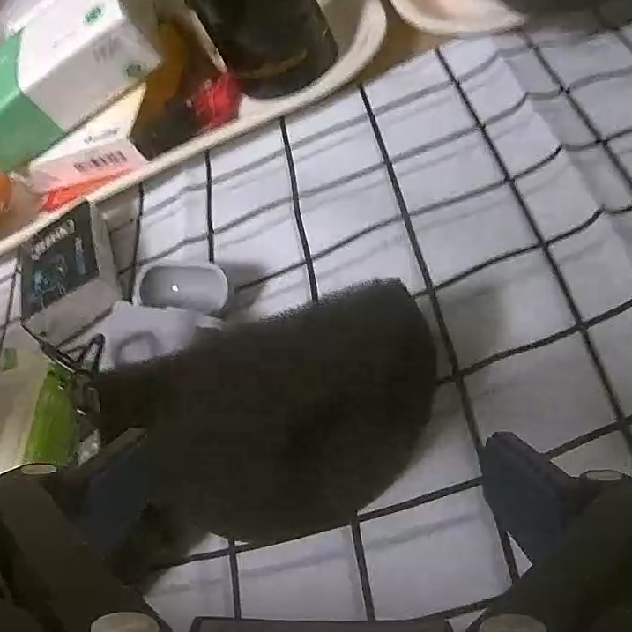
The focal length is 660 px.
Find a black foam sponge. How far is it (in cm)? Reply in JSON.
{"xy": [288, 420], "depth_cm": 19.4}
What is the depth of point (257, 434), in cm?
19.5
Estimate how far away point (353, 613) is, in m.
0.194
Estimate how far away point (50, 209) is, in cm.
40.2
